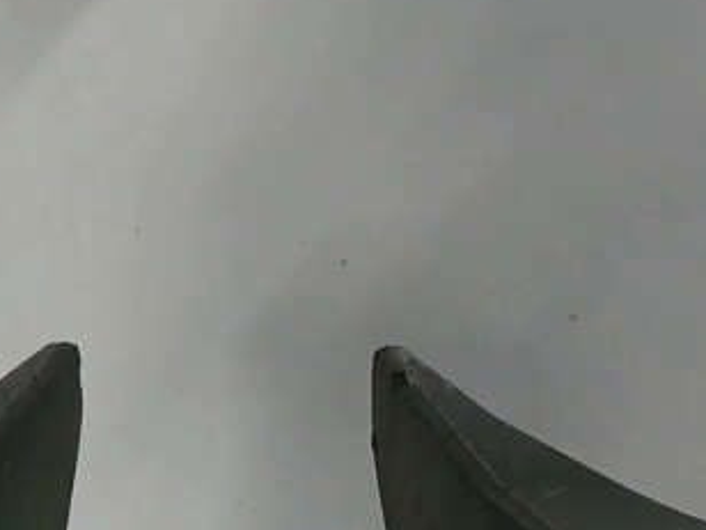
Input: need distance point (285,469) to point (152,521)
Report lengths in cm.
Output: around 3.8 cm
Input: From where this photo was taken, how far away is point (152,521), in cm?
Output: around 21.8 cm
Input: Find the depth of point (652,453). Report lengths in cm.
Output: around 19.5 cm
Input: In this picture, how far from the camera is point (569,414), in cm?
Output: around 19.8 cm
